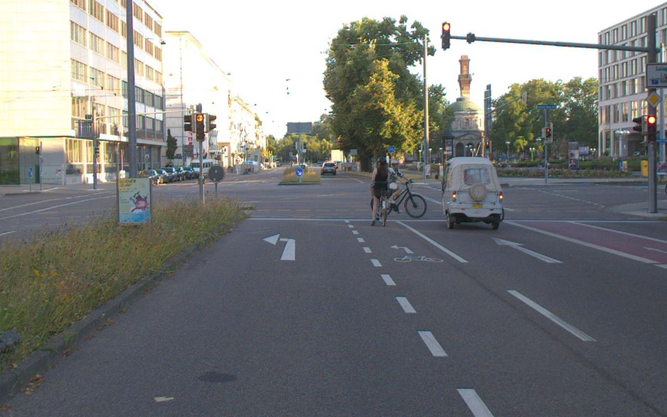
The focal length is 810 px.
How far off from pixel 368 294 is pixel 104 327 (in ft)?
11.2

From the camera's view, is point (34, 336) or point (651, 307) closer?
point (34, 336)

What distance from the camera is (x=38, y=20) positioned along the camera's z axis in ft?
231

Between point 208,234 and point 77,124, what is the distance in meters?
51.8

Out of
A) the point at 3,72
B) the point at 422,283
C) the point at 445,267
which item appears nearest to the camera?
the point at 422,283

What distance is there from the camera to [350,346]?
6.98 metres

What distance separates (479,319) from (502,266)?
475cm

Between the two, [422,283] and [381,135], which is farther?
[381,135]

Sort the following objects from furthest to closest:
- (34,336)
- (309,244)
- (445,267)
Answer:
1. (309,244)
2. (445,267)
3. (34,336)

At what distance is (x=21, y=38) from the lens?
70360 millimetres

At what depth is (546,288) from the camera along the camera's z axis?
10492mm

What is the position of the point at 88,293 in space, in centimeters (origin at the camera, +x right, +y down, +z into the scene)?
(-247, 82, 813)

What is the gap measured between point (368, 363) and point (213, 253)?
796 centimetres

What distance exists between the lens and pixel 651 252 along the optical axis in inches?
582

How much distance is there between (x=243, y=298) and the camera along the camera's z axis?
9.27 meters

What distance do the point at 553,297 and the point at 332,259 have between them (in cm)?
435

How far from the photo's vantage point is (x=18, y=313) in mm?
6744

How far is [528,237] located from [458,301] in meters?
9.17

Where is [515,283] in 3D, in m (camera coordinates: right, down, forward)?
(2.42, 0.95, 10.90)

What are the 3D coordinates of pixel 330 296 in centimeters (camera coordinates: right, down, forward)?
(-4, 98, 957)

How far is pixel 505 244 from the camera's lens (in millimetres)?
16278

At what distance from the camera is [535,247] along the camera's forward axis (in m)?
15.8

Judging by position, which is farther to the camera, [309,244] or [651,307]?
[309,244]
